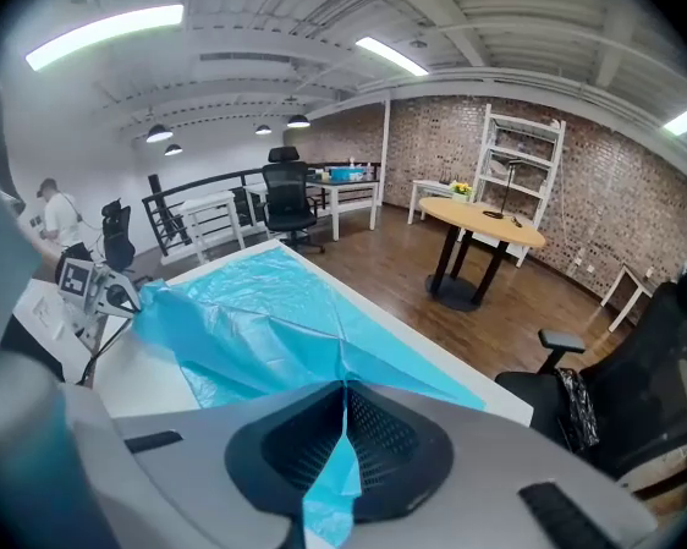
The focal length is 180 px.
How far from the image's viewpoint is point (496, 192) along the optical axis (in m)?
2.33

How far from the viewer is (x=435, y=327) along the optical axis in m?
1.25

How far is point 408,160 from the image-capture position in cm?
333.8

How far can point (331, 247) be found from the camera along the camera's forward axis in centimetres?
232.9

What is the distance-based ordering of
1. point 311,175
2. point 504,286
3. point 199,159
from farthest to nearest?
point 199,159, point 311,175, point 504,286

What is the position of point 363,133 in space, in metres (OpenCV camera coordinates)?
(0.465, -3.360, 3.824)

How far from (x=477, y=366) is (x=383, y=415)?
1.34 metres

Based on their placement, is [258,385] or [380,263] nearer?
[258,385]

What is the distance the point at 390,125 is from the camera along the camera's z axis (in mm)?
3282

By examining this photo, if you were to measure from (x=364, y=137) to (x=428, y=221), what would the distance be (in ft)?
8.47

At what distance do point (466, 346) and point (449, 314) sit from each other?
0.31 metres

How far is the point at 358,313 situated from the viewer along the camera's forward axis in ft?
1.13

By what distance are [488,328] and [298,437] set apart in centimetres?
167.0

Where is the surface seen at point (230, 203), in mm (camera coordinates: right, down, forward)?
(-1234, -789, 1789)

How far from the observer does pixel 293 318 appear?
1.096 feet

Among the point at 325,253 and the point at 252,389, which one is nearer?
the point at 252,389

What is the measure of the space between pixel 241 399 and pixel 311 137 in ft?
22.65

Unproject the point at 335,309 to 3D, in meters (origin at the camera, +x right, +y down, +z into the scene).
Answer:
(-0.015, 0.069, 0.352)

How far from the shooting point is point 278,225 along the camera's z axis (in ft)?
5.70

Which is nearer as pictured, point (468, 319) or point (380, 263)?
point (468, 319)

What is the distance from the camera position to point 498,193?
2.32 m

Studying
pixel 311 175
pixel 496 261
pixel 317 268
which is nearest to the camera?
pixel 317 268

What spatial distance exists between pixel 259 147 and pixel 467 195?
6.49m
